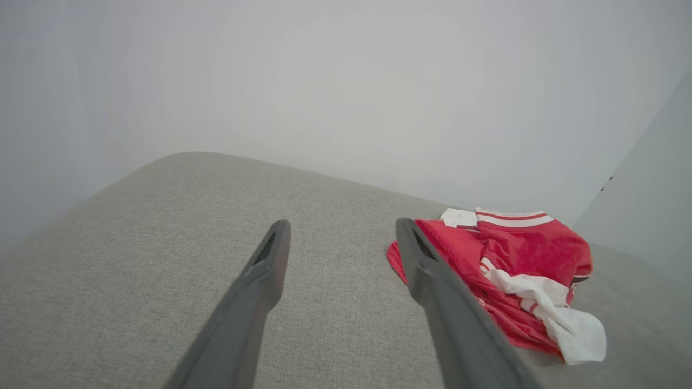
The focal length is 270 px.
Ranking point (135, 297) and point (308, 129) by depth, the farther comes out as point (308, 129).
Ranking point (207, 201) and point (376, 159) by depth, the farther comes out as point (376, 159).
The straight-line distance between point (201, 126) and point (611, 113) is 38.7 in.
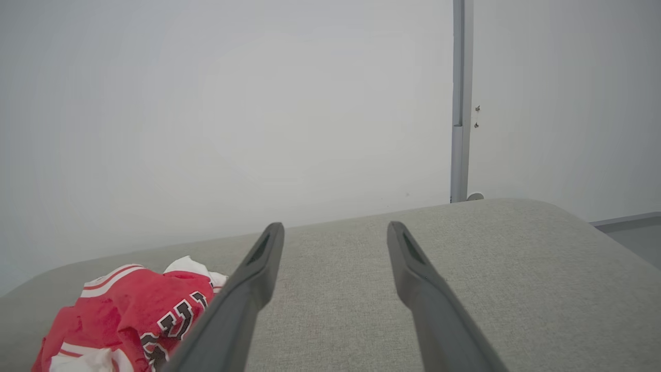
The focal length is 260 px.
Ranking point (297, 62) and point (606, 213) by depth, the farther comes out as point (606, 213).
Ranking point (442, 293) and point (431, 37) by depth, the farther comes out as point (431, 37).
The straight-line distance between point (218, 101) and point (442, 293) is 22.8 in.
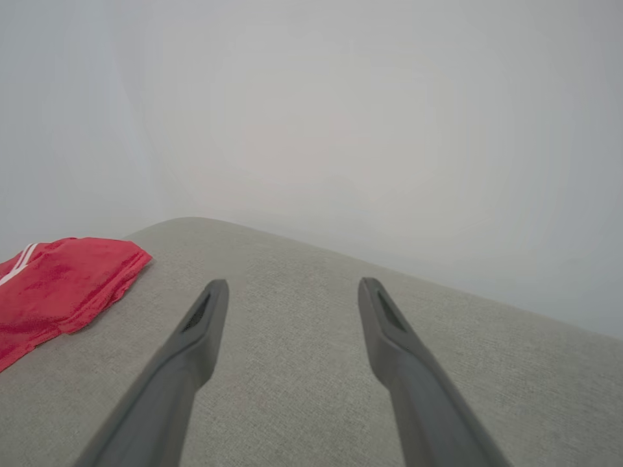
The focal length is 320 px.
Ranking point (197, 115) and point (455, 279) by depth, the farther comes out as point (197, 115).
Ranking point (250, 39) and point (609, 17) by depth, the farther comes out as point (250, 39).
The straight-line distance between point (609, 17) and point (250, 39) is 18.7 in.
